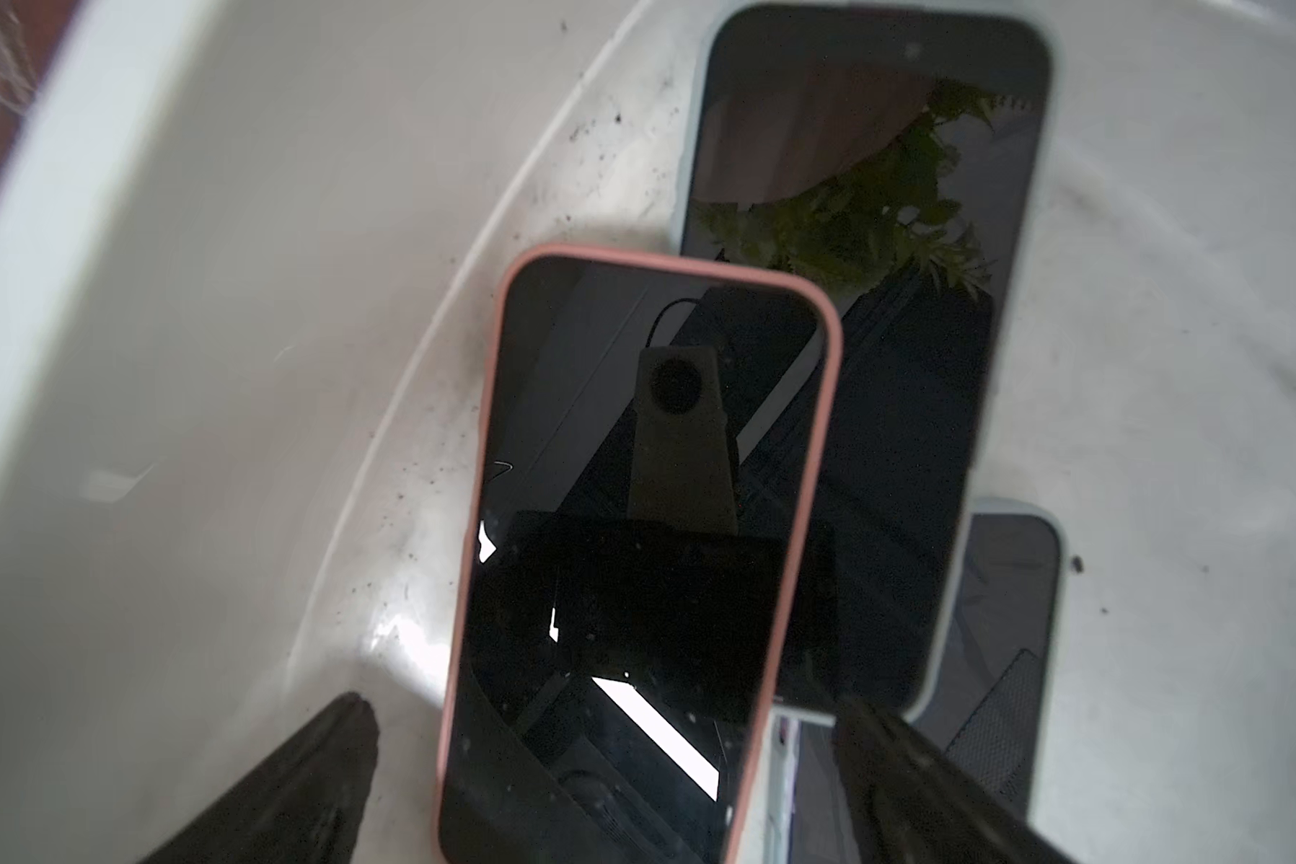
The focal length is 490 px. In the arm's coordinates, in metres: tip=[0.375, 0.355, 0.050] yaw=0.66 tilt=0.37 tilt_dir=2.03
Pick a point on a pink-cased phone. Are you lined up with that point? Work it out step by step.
Pink-cased phone: pixel (640, 560)
Going straight down, the gripper lands at: (602, 664)
Gap right in the image ≈ 0.008 m
Gap up in the image ≈ 0.023 m
Image right, in the arm's axes = (cos(yaw), sin(yaw)) = (cos(0.66), sin(0.66)) = (0.790, 0.613)
Image up, in the arm's axes = (-sin(yaw), cos(yaw)) = (-0.613, 0.790)
Move = gap right × image right + gap up × image up = 0.008 × (0.790, 0.613) + 0.023 × (-0.613, 0.790) = (-0.008, 0.023) m
Target = tip + move = (0.375, 0.355) + (-0.008, 0.023) = (0.367, 0.378) m
Distance to move = √((-0.008)² + 0.023²) = 0.024 m
Lined up (within 0.02 m)? 0.024 ≥ 0.02, so no
